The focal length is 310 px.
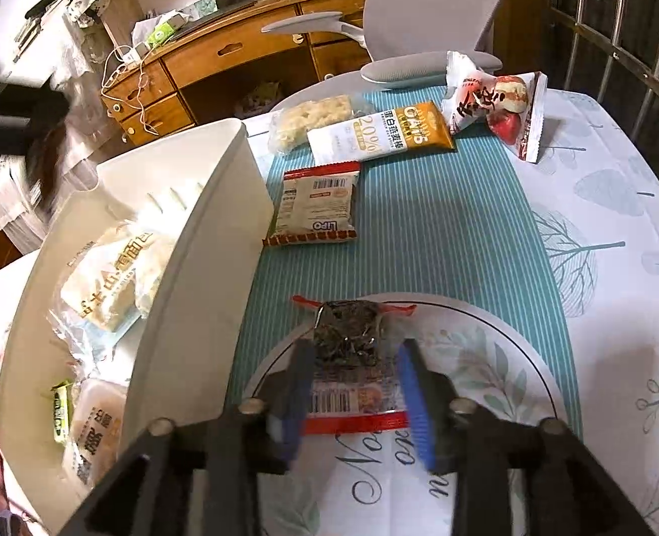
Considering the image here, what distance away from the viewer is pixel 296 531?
135 mm

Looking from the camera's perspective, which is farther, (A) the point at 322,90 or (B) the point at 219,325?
(A) the point at 322,90

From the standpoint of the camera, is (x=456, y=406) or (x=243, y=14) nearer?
(x=456, y=406)

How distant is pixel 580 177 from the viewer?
20.8 centimetres

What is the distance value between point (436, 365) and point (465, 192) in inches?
5.57

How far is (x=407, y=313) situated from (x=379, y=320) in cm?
2.4

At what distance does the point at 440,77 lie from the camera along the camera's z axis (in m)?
0.316

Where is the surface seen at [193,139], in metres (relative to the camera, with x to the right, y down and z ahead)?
(-0.114, -0.105, 0.222)

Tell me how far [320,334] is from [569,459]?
0.148 meters

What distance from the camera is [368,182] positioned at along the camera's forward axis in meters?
0.259

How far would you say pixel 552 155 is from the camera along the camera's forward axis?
8.99 inches

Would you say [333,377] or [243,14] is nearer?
[333,377]

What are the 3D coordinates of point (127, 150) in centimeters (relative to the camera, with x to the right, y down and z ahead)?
(-91.9, -51.9, 110.0)

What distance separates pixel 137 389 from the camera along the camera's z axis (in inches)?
4.39

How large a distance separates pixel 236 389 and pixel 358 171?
199mm

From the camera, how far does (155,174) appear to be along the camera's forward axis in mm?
264

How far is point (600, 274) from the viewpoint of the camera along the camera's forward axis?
0.536ft

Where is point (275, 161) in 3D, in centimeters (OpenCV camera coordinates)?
(-5.9, -11.2, 31.0)

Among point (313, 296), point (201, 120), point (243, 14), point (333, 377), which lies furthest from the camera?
point (201, 120)

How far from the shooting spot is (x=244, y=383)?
0.635 feet

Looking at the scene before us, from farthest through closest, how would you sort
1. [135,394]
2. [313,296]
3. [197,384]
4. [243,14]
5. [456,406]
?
[243,14] > [313,296] > [197,384] > [135,394] > [456,406]

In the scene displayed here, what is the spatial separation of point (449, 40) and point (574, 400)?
2.040ft

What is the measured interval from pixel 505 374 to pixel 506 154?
0.655 ft
